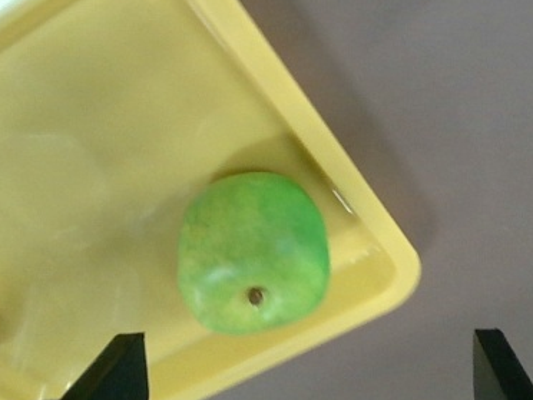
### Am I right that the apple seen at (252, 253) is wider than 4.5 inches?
no

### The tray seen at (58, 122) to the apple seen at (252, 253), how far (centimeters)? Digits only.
12

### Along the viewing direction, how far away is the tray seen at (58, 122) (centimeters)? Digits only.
28

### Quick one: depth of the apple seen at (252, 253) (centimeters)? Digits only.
25

